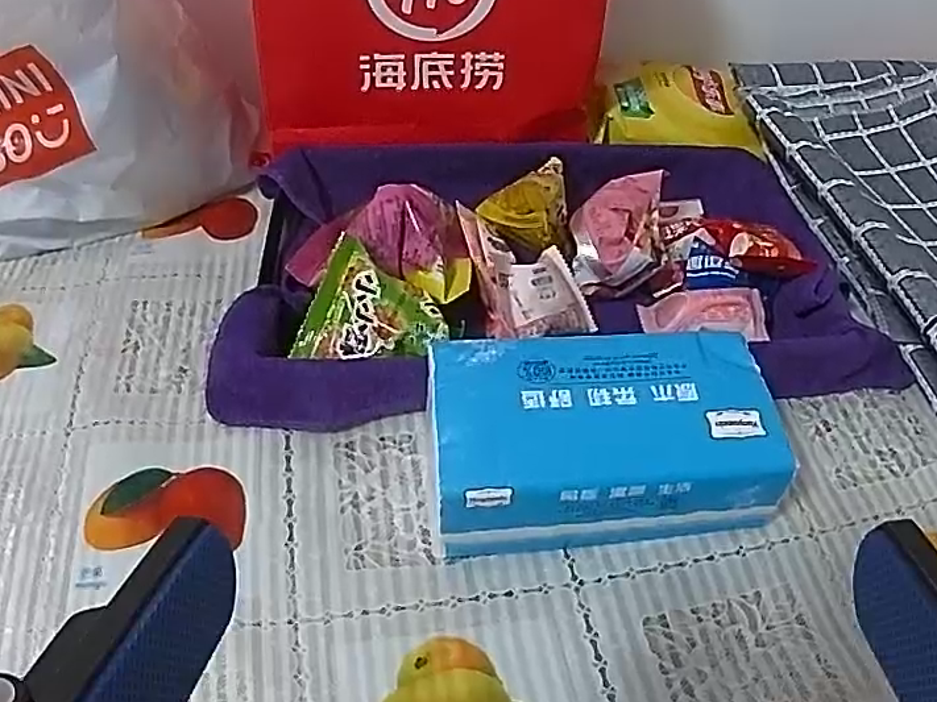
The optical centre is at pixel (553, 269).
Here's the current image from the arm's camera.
What are the camera-frame x, y, z coordinates of the blue tissue pack, in inches? The axes are x right, y down, z forward. 1.1, 2.2, 13.2
